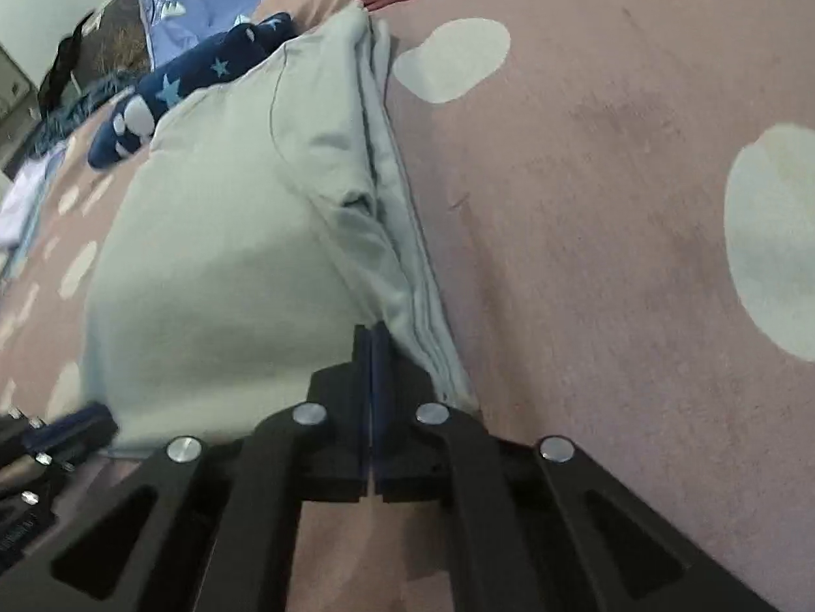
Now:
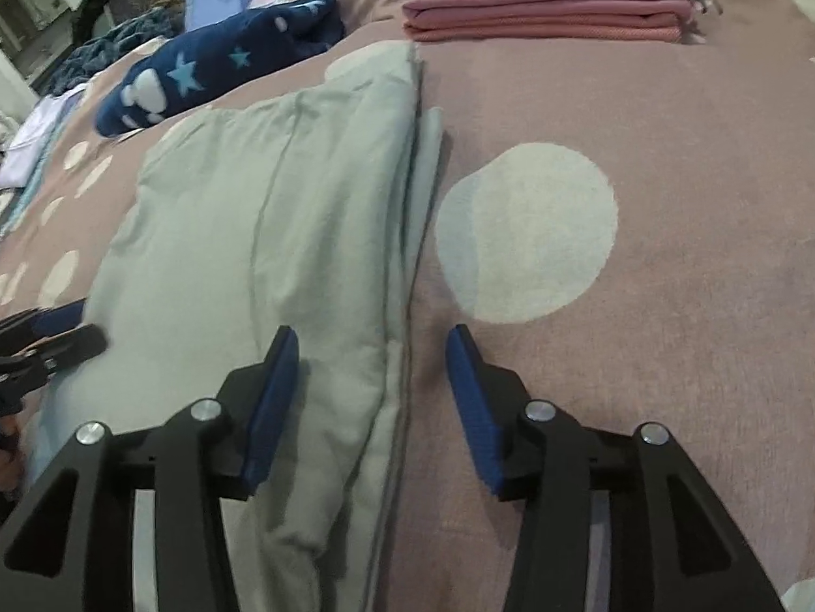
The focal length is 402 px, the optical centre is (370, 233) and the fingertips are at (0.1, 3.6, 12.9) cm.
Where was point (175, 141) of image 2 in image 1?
[180, 111]
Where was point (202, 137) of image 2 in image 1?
[206, 105]
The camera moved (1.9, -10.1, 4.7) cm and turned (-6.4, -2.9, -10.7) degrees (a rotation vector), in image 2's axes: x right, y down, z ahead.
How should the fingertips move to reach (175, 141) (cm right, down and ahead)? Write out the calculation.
Match in image 1: (180, 111)
Lens distortion: too large to triangulate
Depth by eye ≈ 26.4 cm
Right of the camera ≈ -14.3 cm
Down from the camera ≈ -6.7 cm
From the fingertips = (right, down, depth) - fingertips = (-14.3, -6.7, 26.4) - (0.1, 3.6, 12.9) = (-14.4, -10.3, 13.5) cm
Is that point where the fingertips would close? no
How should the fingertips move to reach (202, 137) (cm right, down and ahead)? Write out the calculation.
Match in image 1: (206, 105)
Lens distortion: too large to triangulate
Depth by eye ≈ 25.0 cm
Right of the camera ≈ -11.4 cm
Down from the camera ≈ -6.5 cm
From the fingertips = (right, down, depth) - fingertips = (-11.4, -6.5, 25.0) - (0.1, 3.6, 12.9) = (-11.5, -10.1, 12.1) cm
Is that point where the fingertips would close? no
